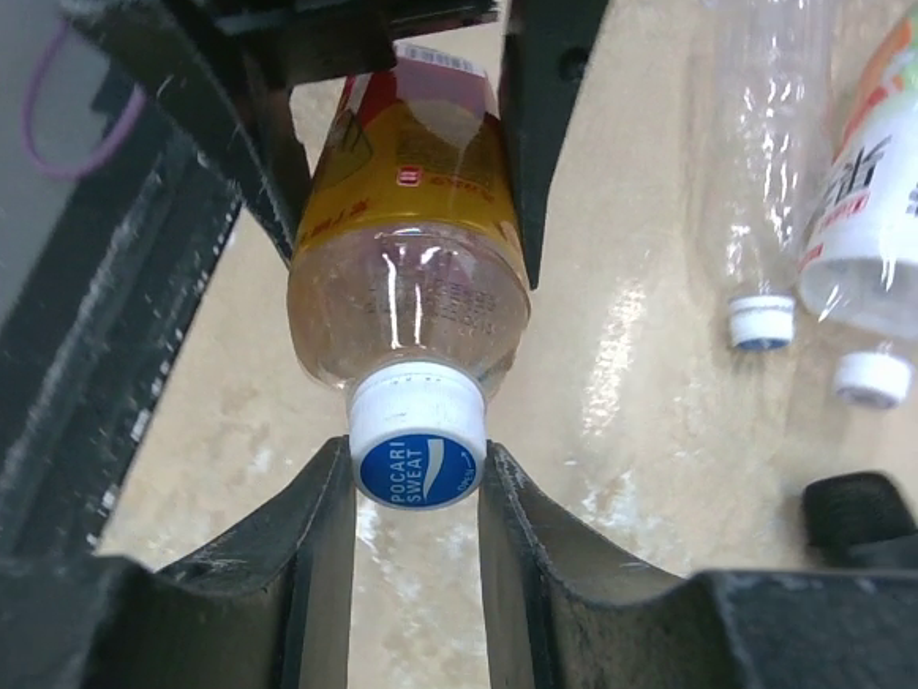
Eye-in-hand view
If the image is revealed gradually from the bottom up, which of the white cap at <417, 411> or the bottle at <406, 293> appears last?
the bottle

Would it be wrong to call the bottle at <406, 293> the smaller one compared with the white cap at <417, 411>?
yes

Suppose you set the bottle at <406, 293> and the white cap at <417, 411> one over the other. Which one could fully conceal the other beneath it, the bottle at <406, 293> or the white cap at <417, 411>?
the bottle

